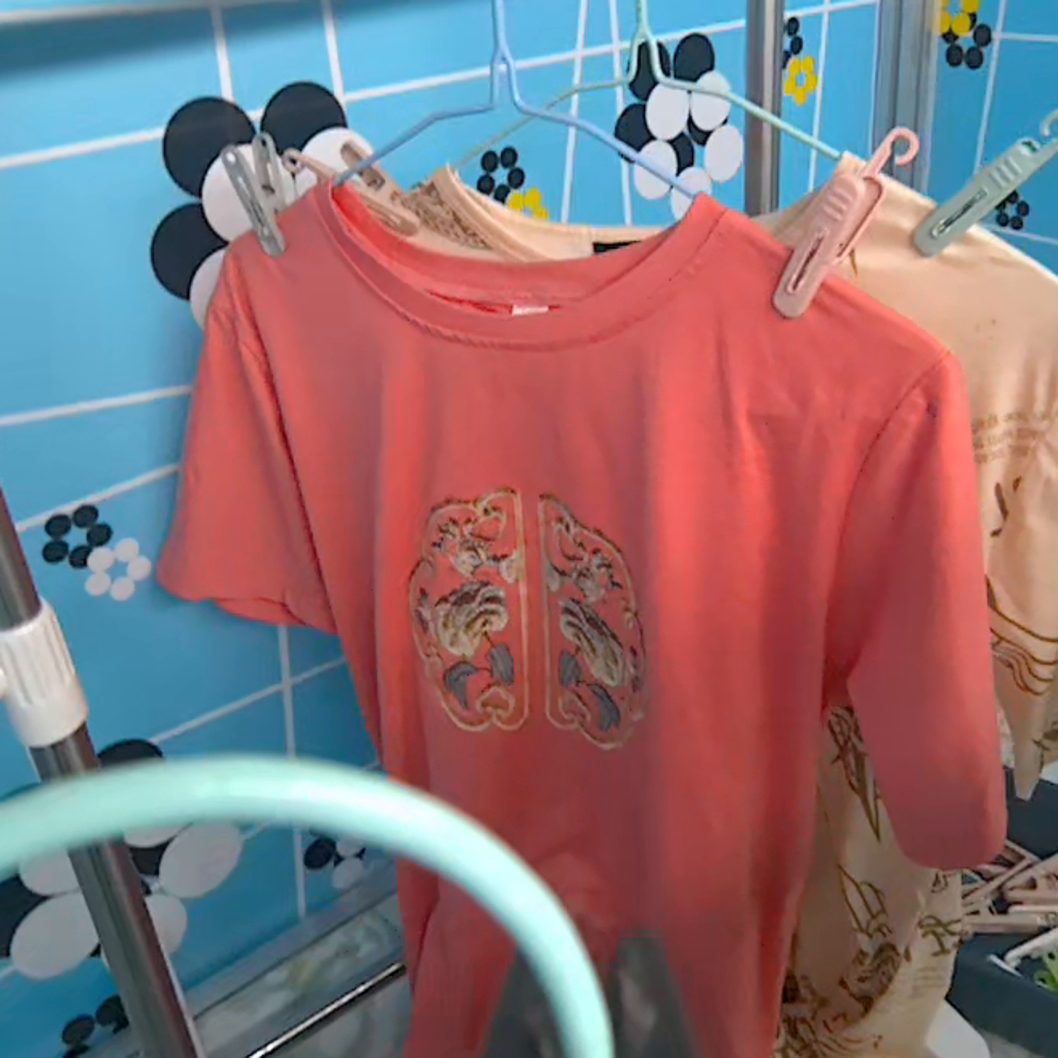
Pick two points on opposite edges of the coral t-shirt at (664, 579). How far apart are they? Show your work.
True size: about 41.1 cm
Edges: (297, 208), (949, 868)
Apparent size = sqrt((949 - 297)^2 + (868 - 208)^2) = 928 px
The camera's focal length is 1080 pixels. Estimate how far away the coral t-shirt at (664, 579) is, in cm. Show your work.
Depth = focal length * true size / apparent size = 1080 * 41.1 / 928 = 47.8 cm
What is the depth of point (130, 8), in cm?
58.0
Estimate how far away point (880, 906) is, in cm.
57.2
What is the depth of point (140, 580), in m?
0.67
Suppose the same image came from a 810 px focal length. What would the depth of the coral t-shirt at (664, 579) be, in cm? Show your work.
Depth = focal length * true size / apparent size = 810 * 41.1 / 928 = 35.9 cm
